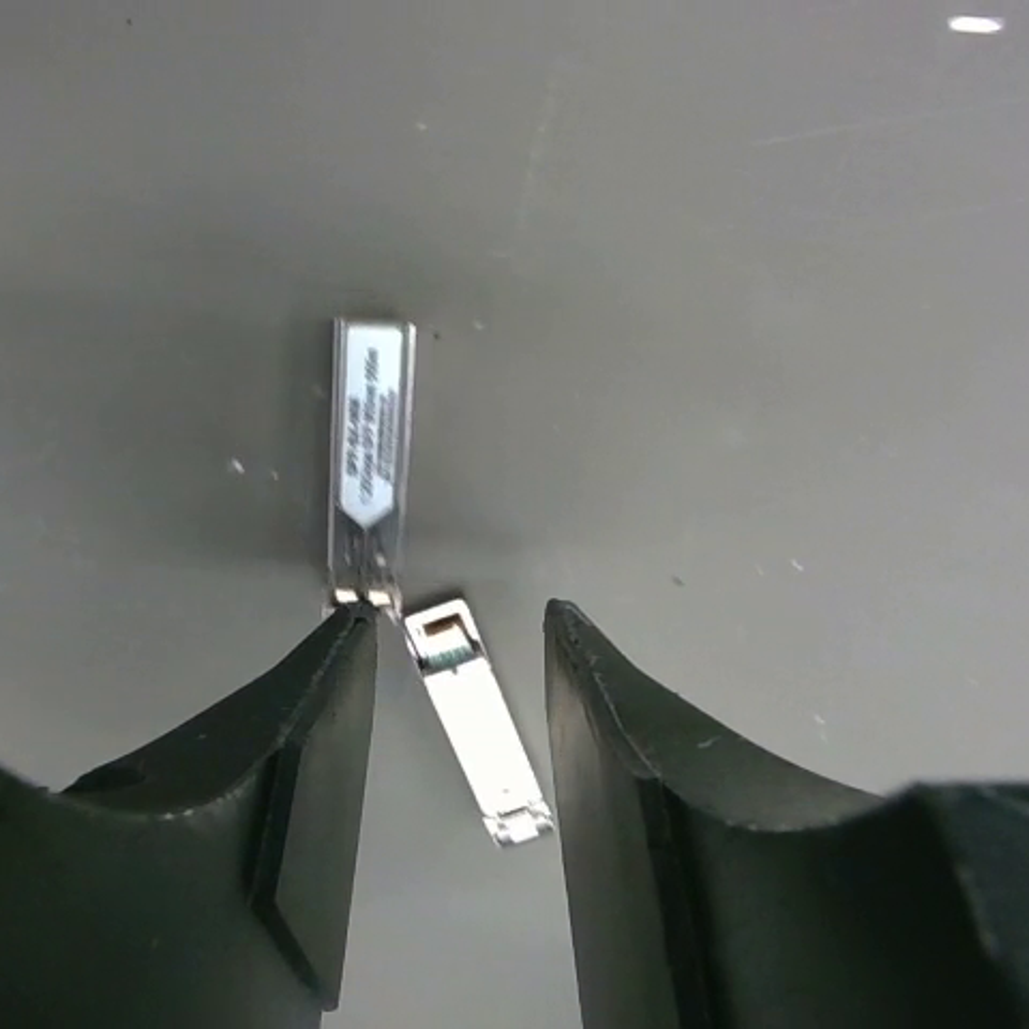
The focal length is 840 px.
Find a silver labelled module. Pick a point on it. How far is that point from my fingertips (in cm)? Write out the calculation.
Where the fingertips would meet: at (457, 624), depth ≈ 14.9 cm
Silver labelled module: at (371, 354), depth ≈ 14.6 cm
Forward = object depth − fingertip depth = 14.6 − 14.9 = -0.3 cm
Right of the fingertips ≈ -1.5 cm
Down from the fingertips ≈ -4.7 cm
Straight-line distance = √(forward² + right² + down²) = √((-0.3)² + (-1.5)² + (-4.7)²) = 4.9 cm
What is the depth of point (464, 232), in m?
0.14
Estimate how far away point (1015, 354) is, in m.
0.16
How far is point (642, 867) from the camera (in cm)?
6.7
